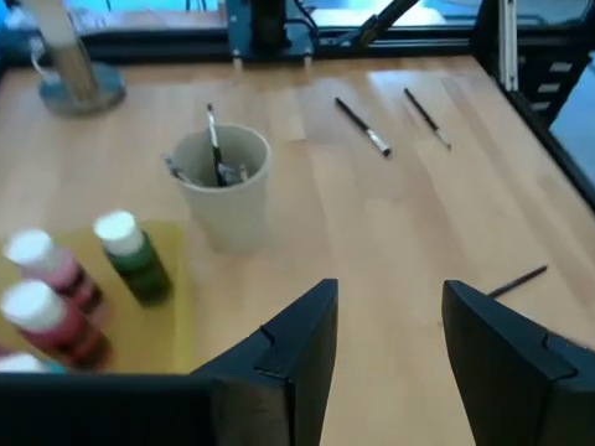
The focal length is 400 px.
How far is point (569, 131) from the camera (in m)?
1.980
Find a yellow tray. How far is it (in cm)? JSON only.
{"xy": [148, 332], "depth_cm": 34.6}
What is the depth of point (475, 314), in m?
0.083
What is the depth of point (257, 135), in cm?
35.5
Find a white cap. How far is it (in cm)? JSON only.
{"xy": [32, 307], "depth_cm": 24.8}
